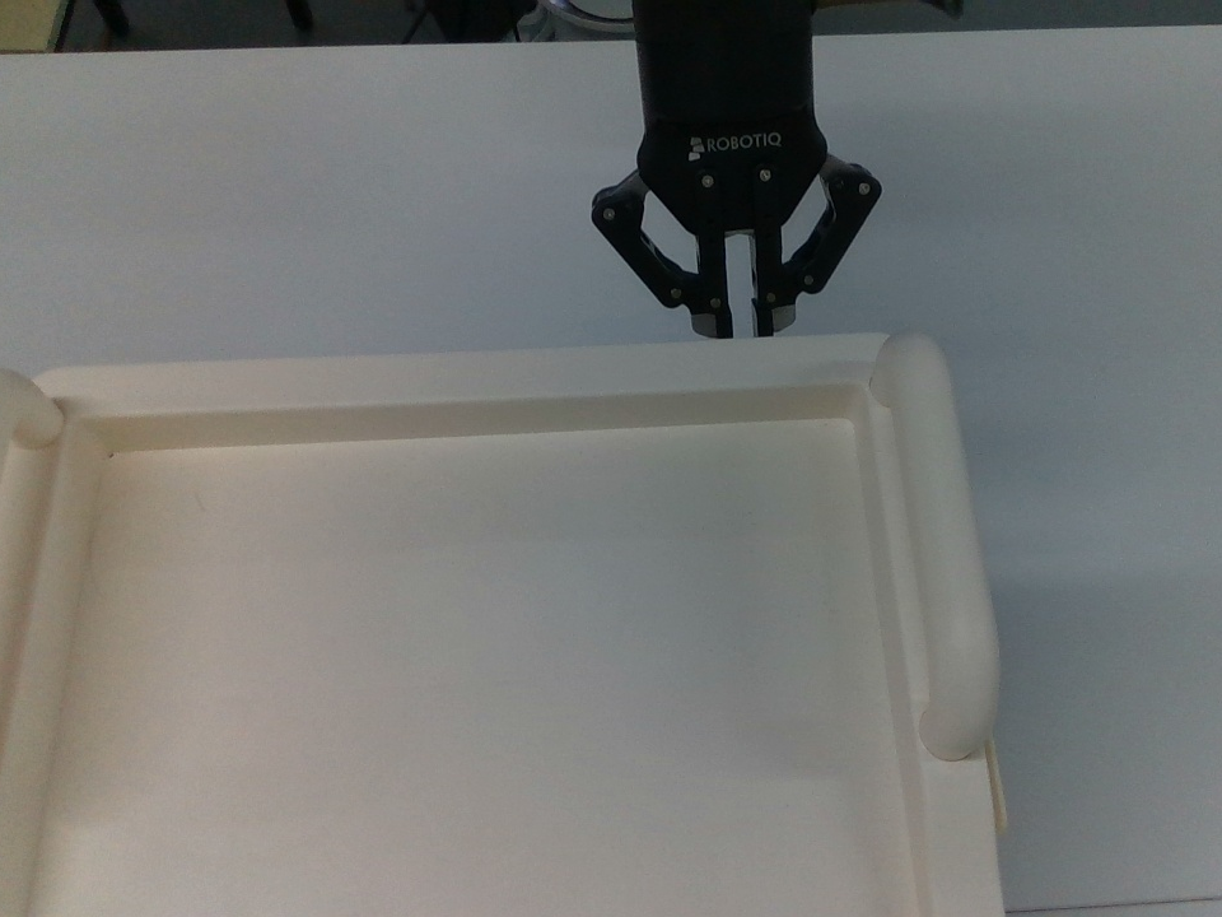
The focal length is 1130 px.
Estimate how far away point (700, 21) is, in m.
0.447
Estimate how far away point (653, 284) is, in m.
0.515
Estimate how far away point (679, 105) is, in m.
0.465
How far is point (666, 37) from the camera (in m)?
0.456
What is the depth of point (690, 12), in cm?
44.6
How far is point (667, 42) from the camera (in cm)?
45.7
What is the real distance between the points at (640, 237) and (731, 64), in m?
0.088
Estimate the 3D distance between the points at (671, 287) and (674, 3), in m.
0.121
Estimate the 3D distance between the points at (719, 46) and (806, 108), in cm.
5.6
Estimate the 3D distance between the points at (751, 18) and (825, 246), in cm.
10.8
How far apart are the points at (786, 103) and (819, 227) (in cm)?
7.1
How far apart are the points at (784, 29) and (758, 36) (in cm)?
1.3
